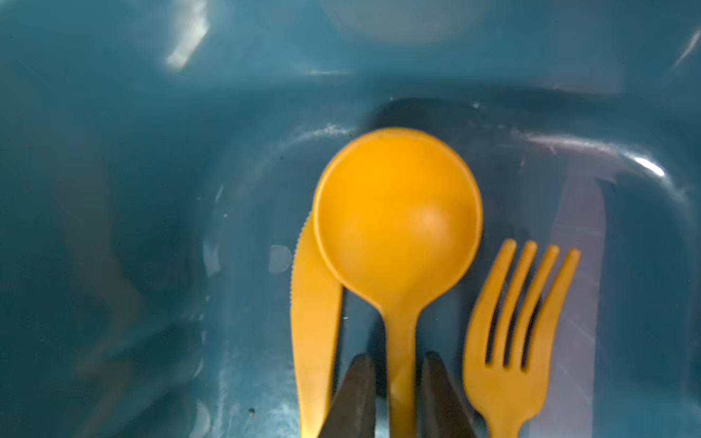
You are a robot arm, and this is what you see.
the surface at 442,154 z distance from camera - 3.0 in
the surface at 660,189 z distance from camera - 3.2 in
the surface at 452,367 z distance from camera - 3.9 in
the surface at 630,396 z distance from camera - 3.6 in
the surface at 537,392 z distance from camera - 3.7 in
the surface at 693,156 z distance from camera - 2.9 in
